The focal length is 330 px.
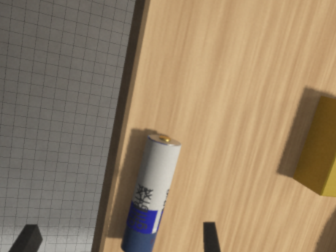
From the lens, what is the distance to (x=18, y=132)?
2.789 ft

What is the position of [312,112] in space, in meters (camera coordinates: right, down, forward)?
(0.093, -0.009, 0.205)

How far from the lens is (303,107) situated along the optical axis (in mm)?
202

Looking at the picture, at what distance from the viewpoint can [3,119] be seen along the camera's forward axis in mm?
833

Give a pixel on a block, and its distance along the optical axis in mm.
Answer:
(335, 147), 185 mm

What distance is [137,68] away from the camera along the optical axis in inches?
6.55

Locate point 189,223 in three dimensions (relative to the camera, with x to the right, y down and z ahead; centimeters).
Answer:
(1.4, 6.1, 19.9)

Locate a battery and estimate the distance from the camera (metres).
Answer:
(150, 195), 0.166 metres

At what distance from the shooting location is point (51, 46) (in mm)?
823

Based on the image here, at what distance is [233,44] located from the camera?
0.583 feet

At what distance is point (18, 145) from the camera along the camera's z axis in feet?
2.81

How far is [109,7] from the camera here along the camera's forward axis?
839 mm
